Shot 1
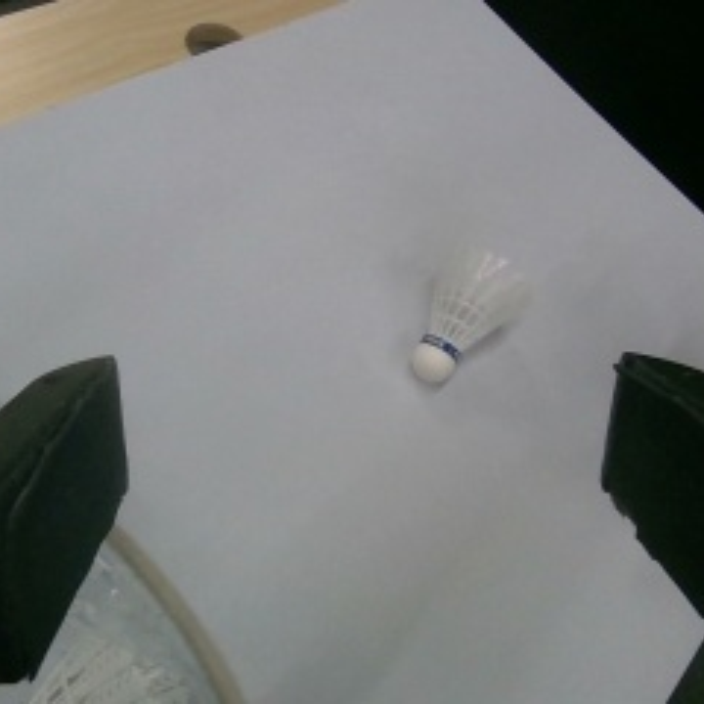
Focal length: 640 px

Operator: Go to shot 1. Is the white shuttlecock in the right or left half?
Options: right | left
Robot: right
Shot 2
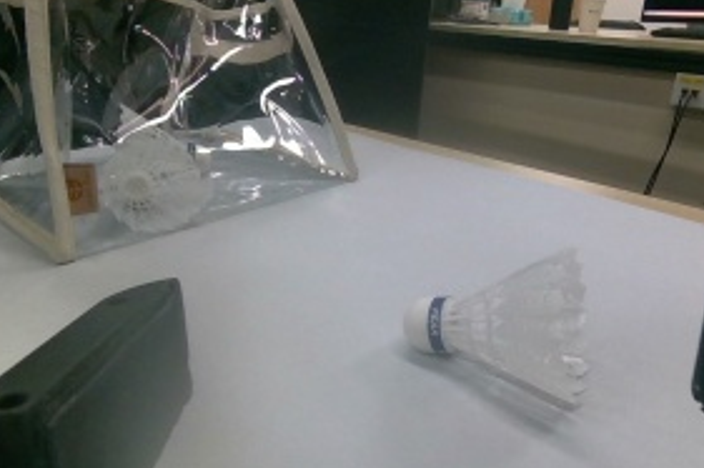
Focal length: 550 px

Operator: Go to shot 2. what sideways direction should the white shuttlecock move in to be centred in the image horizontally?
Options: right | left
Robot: right
